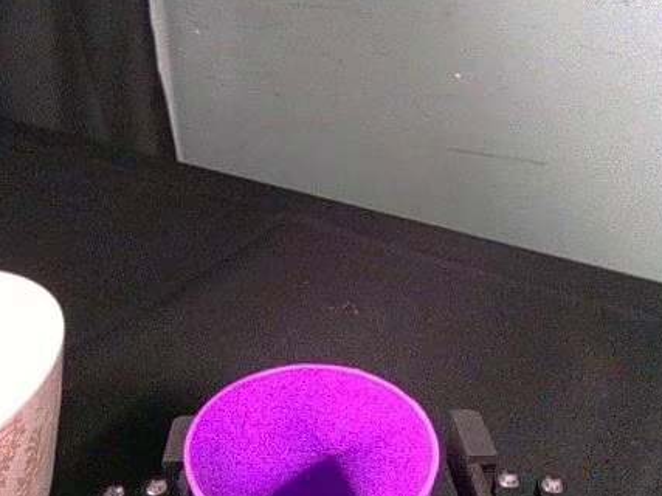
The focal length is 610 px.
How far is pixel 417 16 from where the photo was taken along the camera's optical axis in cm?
69.1

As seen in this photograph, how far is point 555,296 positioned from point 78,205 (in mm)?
365

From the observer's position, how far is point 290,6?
2.535ft

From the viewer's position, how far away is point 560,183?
694 mm

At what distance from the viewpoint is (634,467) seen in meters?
0.260

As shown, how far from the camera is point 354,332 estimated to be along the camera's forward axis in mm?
337

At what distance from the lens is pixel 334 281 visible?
382mm

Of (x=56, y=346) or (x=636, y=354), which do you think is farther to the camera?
(x=636, y=354)

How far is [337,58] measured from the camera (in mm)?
769

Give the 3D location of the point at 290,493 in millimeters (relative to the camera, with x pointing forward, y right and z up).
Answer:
(169, -11, -66)

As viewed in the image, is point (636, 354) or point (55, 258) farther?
point (55, 258)

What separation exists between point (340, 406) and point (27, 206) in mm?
420

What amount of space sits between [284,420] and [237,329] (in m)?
0.182

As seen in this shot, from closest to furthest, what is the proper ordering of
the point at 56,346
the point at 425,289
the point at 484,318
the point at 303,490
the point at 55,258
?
the point at 303,490
the point at 56,346
the point at 484,318
the point at 425,289
the point at 55,258

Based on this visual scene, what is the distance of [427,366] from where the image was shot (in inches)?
12.33

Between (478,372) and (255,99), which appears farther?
(255,99)

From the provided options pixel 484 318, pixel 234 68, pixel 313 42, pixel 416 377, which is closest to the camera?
pixel 416 377

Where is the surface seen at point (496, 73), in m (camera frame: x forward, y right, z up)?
(0.674, 0.182, 0.192)

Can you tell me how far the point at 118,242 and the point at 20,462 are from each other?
0.262m

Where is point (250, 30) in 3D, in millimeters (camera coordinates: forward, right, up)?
(823, -112, 302)

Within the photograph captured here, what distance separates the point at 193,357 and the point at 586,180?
515 mm

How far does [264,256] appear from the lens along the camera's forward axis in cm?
41.0

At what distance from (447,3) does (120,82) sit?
490 millimetres
